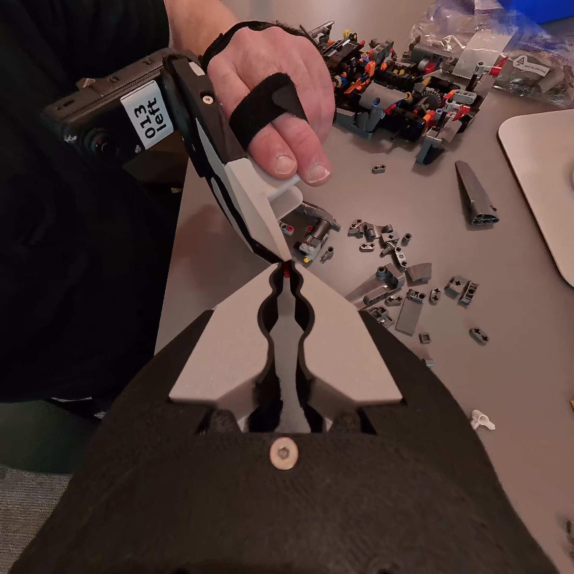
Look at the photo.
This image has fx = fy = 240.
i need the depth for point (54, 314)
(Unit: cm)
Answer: About 24.3 cm.
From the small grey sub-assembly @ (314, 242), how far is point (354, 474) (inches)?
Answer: Somewhere around 8.5 in.
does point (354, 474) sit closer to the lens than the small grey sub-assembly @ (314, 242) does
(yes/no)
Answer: yes
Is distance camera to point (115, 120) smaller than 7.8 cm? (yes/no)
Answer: no
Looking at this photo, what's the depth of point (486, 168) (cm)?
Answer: Somewhere near 26.8 cm.
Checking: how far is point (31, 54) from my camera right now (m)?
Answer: It's roughly 0.222 m from the lens.
